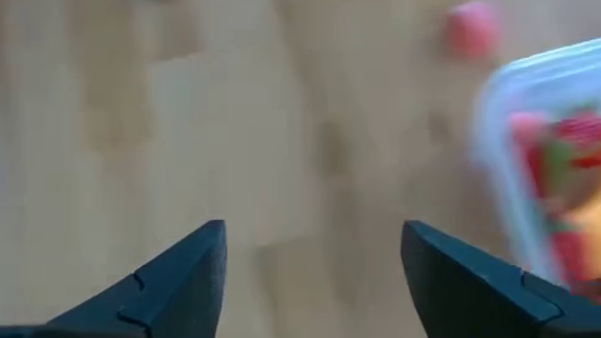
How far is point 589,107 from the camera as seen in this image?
25.1 cm

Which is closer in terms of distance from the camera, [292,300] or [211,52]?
[292,300]

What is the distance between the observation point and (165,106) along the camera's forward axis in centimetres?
25.3

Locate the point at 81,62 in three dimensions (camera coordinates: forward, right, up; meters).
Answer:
(0.258, -0.142, 0.069)

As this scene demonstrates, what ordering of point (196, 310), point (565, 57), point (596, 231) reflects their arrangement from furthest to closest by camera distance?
point (596, 231)
point (565, 57)
point (196, 310)

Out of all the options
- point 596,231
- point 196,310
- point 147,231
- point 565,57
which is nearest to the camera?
point 196,310

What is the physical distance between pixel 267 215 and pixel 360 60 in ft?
0.369

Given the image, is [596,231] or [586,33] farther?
[586,33]

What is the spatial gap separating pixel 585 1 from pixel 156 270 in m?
0.309

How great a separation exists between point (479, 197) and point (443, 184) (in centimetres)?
2.2

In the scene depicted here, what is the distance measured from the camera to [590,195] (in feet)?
0.737

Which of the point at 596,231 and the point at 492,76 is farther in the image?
the point at 492,76

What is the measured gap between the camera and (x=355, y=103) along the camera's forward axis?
0.253 meters

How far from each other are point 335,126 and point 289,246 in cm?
7.8

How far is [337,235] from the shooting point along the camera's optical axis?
0.240m

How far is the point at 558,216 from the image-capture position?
0.710 ft

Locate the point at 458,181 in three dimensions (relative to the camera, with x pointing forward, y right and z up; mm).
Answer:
(245, 94, -7)

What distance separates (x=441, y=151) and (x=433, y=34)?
7.6cm

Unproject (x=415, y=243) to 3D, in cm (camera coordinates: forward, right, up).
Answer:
(9.9, 2.7, -1.8)

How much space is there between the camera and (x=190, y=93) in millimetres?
254

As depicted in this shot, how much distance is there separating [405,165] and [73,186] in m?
0.202

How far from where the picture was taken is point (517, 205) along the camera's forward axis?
0.624 feet

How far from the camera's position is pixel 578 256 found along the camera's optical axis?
0.210 m
